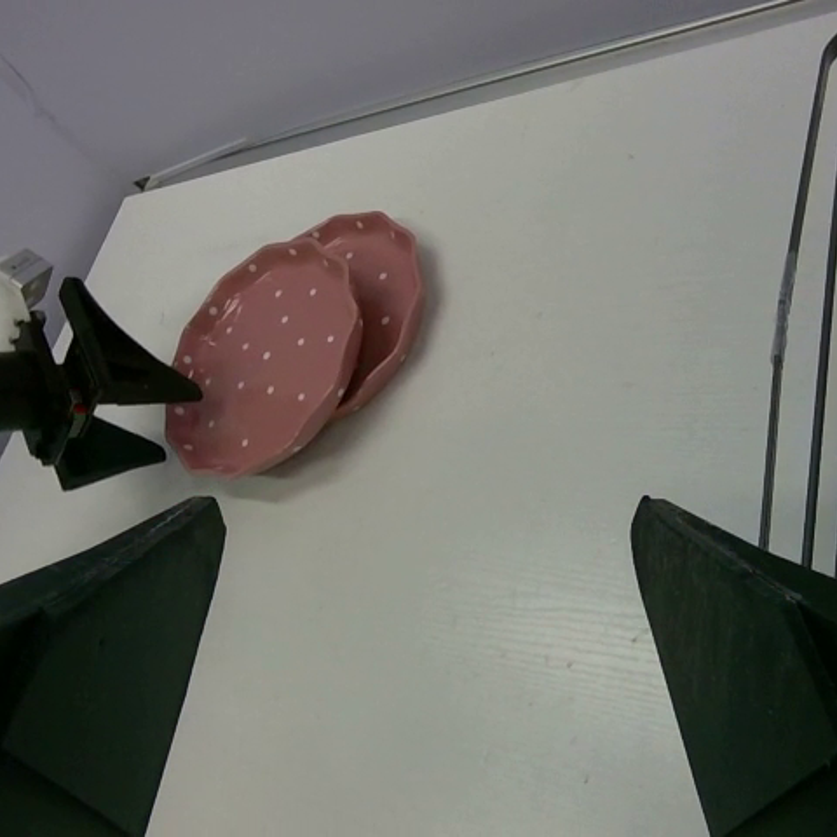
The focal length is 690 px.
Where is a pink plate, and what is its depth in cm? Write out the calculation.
Location: (267, 347)
Edge pixels: (189, 467), (338, 259)
Size in pixels = sqrt((338 - 189)**2 + (467 - 259)**2) = 256 px
True size ~ 19.4 cm
Distance = focal length * true size / size in pixels = 690 * 19.4 / 256 = 52.3 cm
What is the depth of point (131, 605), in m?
0.11
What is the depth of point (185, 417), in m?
0.54
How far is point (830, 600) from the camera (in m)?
0.09
